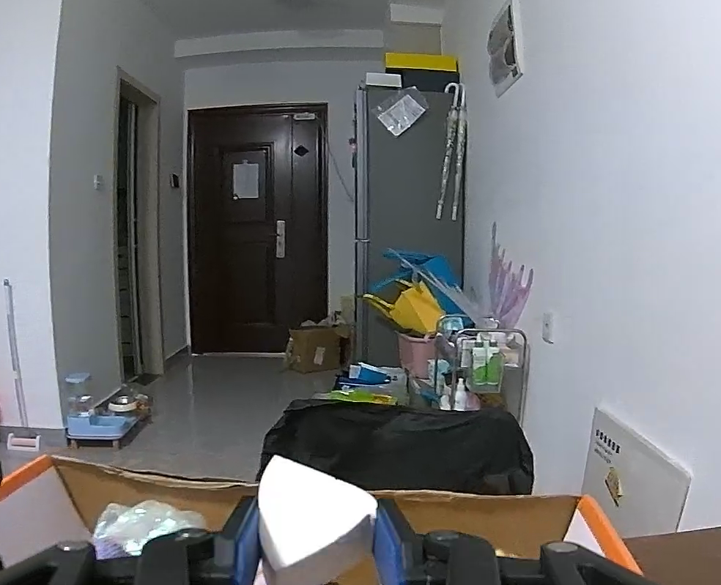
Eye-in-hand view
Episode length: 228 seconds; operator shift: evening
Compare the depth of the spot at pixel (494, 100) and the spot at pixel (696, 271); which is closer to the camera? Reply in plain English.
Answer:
The closer one is the spot at pixel (696, 271).
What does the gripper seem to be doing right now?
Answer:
Holding a white wedge-shaped object over a box
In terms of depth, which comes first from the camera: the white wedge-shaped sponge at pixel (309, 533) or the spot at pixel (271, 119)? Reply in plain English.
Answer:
That's the white wedge-shaped sponge at pixel (309, 533).
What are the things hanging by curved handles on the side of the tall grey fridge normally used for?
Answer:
They look like umbrellas, which are used to keep off rain or sun.
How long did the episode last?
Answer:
228 seconds
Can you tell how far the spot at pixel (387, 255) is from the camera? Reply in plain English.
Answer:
Close to 8.8 feet.
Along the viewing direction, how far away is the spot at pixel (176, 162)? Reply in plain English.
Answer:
The camera is 13.7 feet from the spot at pixel (176, 162).
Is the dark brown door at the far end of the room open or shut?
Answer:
Shut
